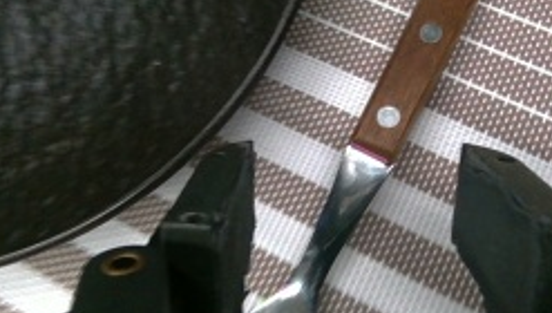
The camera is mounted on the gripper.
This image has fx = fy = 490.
Between the fork near column 316, row 253 and the point at column 537, row 45, what's the distance?
A: 635 mm
B: 89 mm
C: 329 mm
D: 171 mm
-> B: 89 mm
How far away does the fork near column 316, row 253 sit from the point where this was shot?
A: 130 mm
B: 59 mm
-> A: 130 mm
Seen from the camera, which is farther off, the point at column 202, row 231 or the point at column 255, row 52?
A: the point at column 255, row 52
B: the point at column 202, row 231
-> A: the point at column 255, row 52
Length of the straight line joining the point at column 83, row 115 and the point at column 202, row 231?
A: 666 mm
B: 167 mm
C: 334 mm
D: 84 mm
-> D: 84 mm
